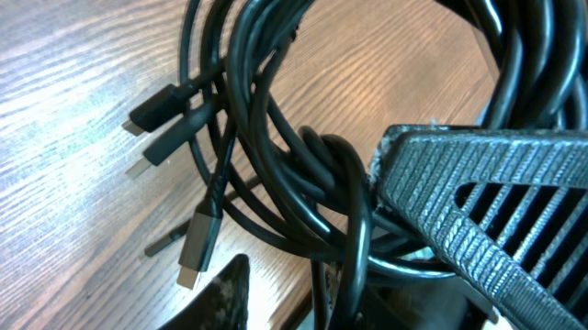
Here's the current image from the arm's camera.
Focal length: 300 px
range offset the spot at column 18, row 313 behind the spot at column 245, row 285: 5.7 inches.
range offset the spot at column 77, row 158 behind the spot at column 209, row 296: 7.4 inches.
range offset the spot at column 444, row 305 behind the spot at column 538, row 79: 6.7 inches.
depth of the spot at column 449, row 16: 22.2 inches.
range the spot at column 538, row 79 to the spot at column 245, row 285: 3.9 inches.
